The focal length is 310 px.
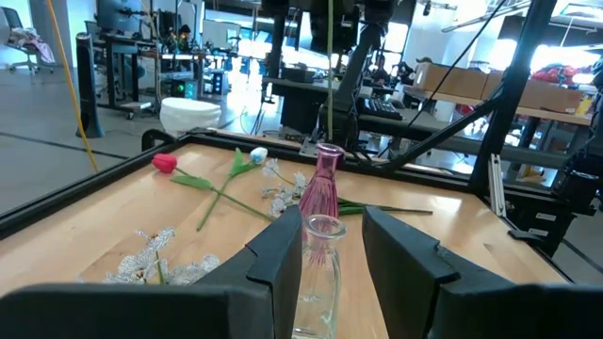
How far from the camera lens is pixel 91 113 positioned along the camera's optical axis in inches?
117.54

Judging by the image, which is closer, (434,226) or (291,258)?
(291,258)

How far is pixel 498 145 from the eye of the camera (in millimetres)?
752

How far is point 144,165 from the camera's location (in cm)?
60.5

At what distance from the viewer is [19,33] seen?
4358 millimetres

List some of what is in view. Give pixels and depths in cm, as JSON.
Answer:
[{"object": "white bud", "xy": [256, 153], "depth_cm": 69.4}]

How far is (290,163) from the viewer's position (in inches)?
30.48

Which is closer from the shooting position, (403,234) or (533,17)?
(403,234)

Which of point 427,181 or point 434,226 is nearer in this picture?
point 434,226

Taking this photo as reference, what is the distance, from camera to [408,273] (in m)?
0.07

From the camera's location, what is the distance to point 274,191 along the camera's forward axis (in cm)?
59.8

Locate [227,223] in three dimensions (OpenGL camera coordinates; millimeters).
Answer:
(-116, -77, -463)

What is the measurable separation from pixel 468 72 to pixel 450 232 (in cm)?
204.9

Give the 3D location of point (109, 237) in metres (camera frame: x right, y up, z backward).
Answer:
(-0.248, -0.083, -0.385)

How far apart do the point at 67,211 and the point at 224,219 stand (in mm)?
215

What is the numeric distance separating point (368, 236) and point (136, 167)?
594 millimetres

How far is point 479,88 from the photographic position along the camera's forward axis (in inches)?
86.93

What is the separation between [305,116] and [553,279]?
112.7 centimetres
